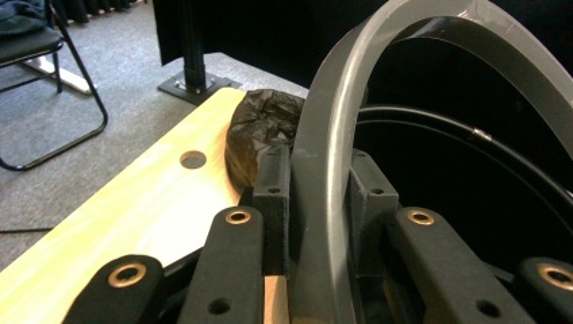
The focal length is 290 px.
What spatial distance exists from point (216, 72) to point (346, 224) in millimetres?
1896

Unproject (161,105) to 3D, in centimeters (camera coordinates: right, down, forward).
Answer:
(-66.2, -29.9, 155.1)

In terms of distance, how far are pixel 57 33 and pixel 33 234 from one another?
74.0 cm

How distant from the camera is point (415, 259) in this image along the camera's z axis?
61mm

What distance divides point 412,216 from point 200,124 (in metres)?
0.597

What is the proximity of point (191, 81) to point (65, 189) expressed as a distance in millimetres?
832

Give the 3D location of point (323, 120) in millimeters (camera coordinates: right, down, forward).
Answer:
(12, -13, 91)

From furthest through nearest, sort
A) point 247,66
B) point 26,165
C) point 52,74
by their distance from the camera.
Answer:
point 247,66 > point 52,74 > point 26,165

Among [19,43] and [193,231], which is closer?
[193,231]

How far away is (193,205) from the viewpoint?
1.605ft

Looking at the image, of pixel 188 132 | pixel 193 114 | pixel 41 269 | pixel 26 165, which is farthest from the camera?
pixel 26 165

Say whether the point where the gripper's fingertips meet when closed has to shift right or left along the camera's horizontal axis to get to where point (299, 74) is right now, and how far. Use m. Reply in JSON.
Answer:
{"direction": "right", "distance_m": 0.057}

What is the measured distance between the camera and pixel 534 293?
5.6 cm

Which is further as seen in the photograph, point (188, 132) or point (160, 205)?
point (188, 132)

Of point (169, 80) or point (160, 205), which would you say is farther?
point (169, 80)

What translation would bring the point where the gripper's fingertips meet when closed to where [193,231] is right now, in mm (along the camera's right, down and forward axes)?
(-154, 101, 344)

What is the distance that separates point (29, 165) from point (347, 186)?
4.940 ft

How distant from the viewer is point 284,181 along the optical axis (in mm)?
85

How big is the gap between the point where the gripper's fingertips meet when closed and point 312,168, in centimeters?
2.6

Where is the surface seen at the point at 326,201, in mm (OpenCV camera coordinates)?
(11, 11, 80)

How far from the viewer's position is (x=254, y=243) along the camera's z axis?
0.211ft

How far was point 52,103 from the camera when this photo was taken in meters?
1.442

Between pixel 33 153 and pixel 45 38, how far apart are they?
486mm

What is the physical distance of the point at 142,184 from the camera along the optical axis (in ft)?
1.645

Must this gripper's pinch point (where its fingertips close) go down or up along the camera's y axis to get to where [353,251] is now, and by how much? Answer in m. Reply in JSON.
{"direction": "down", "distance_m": 0.017}

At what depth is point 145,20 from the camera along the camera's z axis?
215.5 centimetres

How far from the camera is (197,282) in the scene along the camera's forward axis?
54 mm
